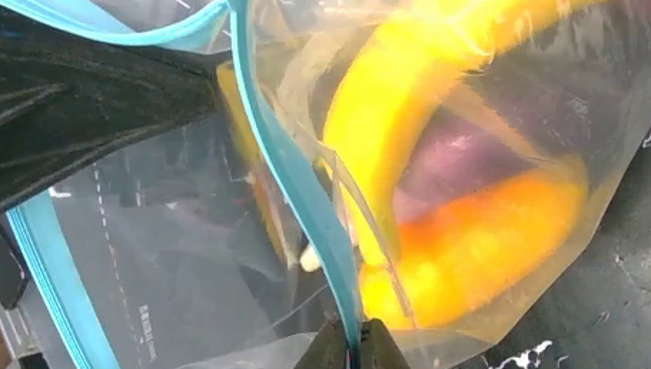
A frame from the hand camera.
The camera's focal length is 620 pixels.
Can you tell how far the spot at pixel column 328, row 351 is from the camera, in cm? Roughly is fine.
Depth: 11 cm.
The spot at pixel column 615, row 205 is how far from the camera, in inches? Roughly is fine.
Close to 12 in.
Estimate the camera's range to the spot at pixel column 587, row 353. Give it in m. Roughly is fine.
0.32 m, roughly.
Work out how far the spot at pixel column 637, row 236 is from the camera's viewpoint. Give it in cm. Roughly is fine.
30 cm, roughly.
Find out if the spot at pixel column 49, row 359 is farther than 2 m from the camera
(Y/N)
N
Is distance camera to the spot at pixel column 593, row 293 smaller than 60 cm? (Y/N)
Y
